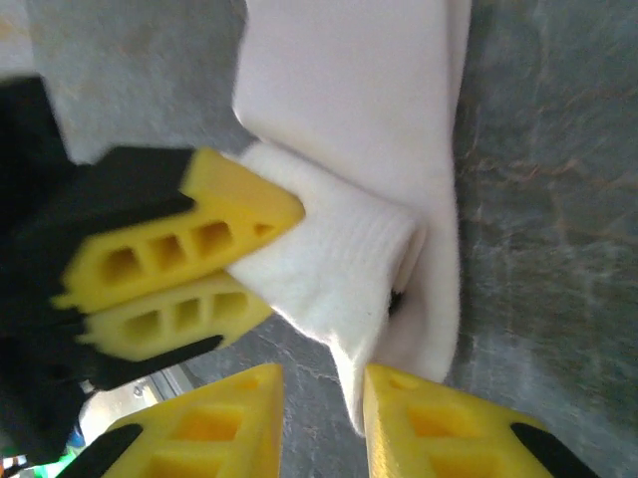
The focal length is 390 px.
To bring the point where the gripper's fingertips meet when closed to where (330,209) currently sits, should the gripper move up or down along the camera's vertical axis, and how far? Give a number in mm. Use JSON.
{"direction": "up", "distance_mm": 43}

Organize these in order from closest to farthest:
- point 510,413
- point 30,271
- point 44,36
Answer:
point 510,413
point 30,271
point 44,36

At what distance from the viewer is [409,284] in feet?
0.36

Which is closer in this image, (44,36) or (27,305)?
(27,305)

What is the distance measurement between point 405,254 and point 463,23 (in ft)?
0.19

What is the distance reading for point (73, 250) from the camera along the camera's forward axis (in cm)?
9.0

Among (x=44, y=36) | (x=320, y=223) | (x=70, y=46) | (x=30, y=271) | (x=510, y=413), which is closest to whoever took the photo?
(x=510, y=413)

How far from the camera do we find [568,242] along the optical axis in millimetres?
86

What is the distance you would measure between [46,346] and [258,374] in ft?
0.20

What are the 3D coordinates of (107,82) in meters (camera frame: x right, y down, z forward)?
(-0.165, -0.118, 0.296)

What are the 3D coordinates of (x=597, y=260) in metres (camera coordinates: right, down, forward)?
(0.058, 0.005, 0.082)

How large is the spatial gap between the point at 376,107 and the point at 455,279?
0.05 meters

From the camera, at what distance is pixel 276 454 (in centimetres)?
8.0

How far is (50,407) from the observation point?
0.11 meters

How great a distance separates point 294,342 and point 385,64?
4.66 inches

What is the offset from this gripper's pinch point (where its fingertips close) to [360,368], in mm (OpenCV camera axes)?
(9, -1, 5)

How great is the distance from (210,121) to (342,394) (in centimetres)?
13.9

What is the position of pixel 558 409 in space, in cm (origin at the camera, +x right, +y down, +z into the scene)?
(5.7, 4.2, 9.4)

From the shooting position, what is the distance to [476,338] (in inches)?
4.19

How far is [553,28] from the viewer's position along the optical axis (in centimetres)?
8.0

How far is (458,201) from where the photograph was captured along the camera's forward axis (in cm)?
10.3

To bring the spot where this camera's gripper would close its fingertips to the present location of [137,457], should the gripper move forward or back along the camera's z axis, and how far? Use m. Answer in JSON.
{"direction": "back", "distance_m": 0.038}

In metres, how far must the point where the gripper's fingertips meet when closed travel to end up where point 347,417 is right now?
0.07

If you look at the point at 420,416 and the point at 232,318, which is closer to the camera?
the point at 420,416

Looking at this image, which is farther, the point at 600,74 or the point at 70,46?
the point at 70,46

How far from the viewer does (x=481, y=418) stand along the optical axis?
0.07m
